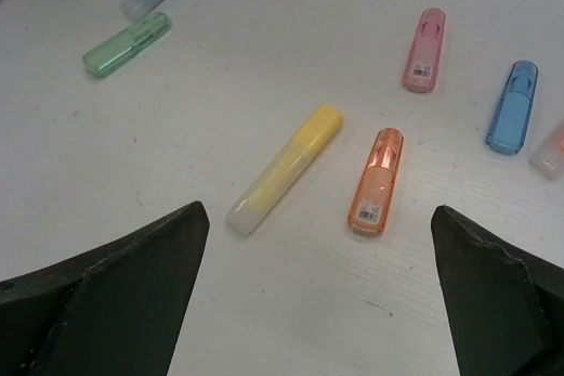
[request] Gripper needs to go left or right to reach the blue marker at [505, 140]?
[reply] right
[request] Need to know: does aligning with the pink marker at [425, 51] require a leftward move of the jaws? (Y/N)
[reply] N
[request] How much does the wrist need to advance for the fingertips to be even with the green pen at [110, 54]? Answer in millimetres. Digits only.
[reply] 235
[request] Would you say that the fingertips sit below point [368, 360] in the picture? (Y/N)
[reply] N
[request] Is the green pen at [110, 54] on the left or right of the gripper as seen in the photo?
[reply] left
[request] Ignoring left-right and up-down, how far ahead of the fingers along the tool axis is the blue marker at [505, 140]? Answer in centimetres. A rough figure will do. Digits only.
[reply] 14
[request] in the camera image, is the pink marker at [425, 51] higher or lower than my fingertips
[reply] higher
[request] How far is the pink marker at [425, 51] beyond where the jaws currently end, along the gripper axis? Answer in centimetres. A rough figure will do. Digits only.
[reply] 22
